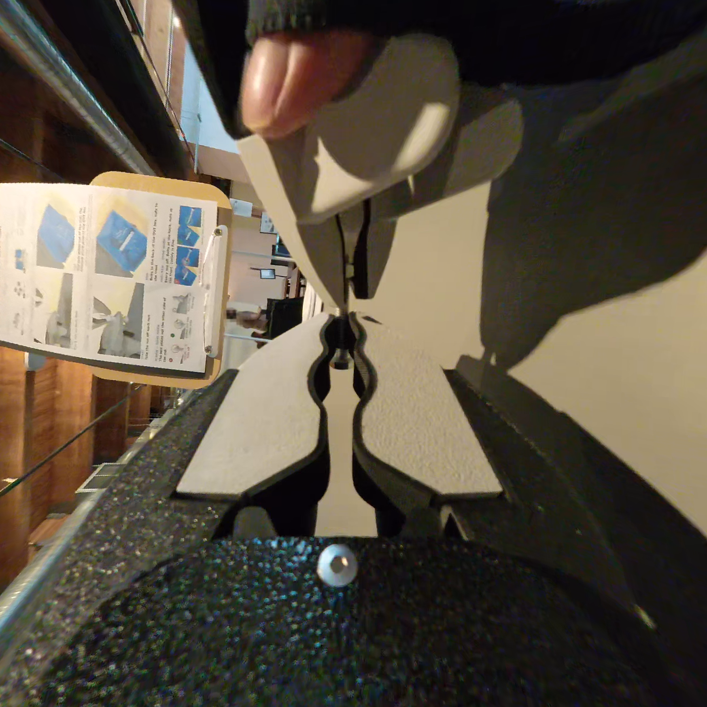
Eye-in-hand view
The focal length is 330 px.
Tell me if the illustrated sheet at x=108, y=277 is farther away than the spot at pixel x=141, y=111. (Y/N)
N

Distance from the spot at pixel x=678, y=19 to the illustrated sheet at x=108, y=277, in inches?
25.7 inches

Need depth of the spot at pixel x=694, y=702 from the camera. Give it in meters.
0.073 meters

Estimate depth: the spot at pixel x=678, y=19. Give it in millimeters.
83 millimeters

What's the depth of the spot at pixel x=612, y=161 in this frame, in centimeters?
9.7 centimeters

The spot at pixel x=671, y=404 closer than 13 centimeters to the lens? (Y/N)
Y

